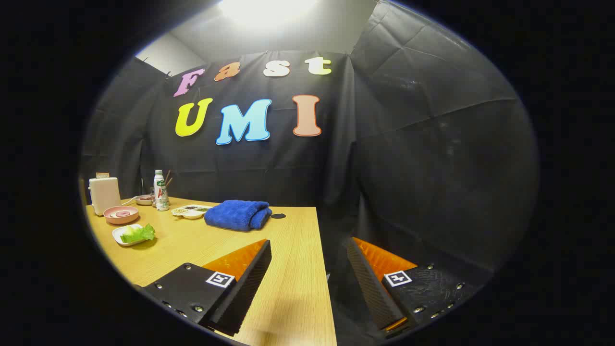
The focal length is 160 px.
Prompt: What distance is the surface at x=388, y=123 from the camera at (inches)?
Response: 21.5in.

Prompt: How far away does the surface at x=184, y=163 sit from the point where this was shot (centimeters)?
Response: 67.2cm.

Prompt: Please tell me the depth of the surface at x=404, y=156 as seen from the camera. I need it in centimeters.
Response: 49.0cm.

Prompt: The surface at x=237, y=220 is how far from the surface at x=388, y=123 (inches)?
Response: 25.9in.

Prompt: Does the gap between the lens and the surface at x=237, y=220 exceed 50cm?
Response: No.

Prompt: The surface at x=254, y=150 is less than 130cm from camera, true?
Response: Yes.

